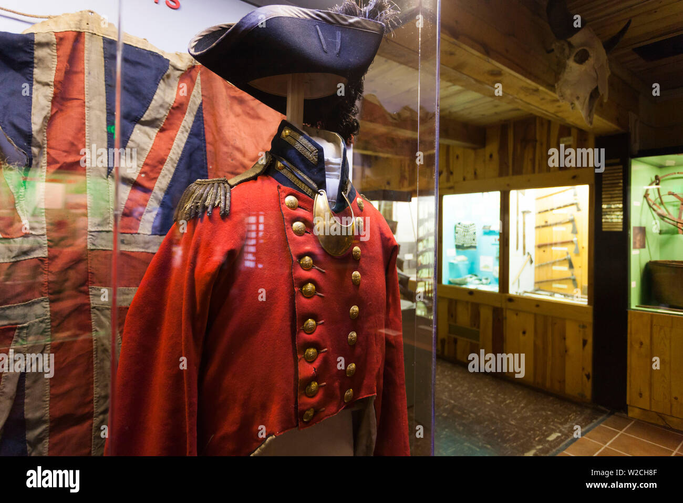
**Let me know the depth of the hanging tool in case at (x=525, y=230). Report lengths in millimeters. A rough figure will do.**
Approx. 3864 millimeters

**How far away from the viewer does the glass display case at (x=550, y=242) sit, in millimeters? A rough figure will do.**
Approx. 3655 millimeters

**Is the red military uniform jacket at (x=264, y=321) less than 400 millimeters away from where the picture was taken? True or false?**
False

**Estimate the distance from the camera to pixel (x=621, y=239). Report lengths in millimeters. A rough figure will do.**
Approx. 3049 millimeters

**how much farther is pixel (x=68, y=238) compared to pixel (x=240, y=430)
Report lengths in millimeters. A rough figure will do.**
Approx. 247 millimeters

**Estimate the distance that separates the red military uniform jacket at (x=264, y=321) and the glass display case at (x=550, y=242). Report lengths in millimeters. A rough figure will do.**
Approx. 3398 millimeters

**how far apart pixel (x=240, y=430) and the hanging tool in case at (x=525, y=230)
Report lengths in millimeters. A rough figure will do.**
Approx. 3576 millimeters

**Depth estimate for pixel (x=369, y=287), please. Report lengths in millimeters. A rough figure will do.**
Approx. 986 millimeters

